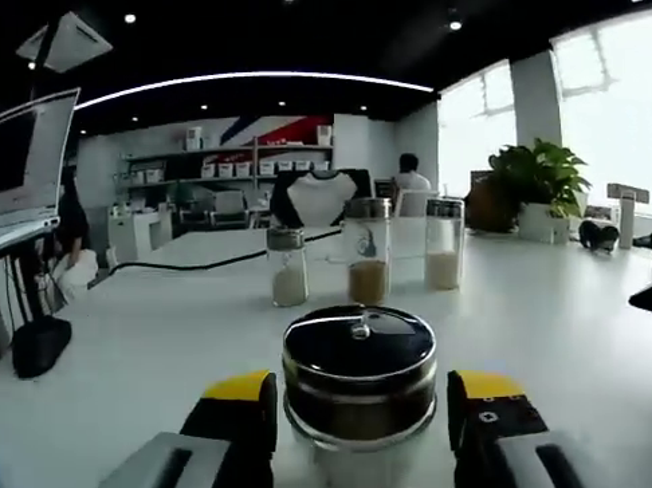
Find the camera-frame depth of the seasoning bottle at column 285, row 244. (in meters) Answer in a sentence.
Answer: The estimated depth of the seasoning bottle at column 285, row 244 from the camera is 0.300 meters.
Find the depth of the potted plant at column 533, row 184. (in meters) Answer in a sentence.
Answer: The estimated depth of the potted plant at column 533, row 184 from the camera is 0.790 meters.
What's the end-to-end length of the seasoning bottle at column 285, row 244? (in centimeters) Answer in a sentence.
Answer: In the real world, the longest dimension of the seasoning bottle at column 285, row 244 is about 8.7 centimeters.
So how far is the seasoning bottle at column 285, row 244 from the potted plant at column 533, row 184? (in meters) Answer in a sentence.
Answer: Measured in 3D, the distance from the seasoning bottle at column 285, row 244 to the potted plant at column 533, row 184 is 0.830 meters.
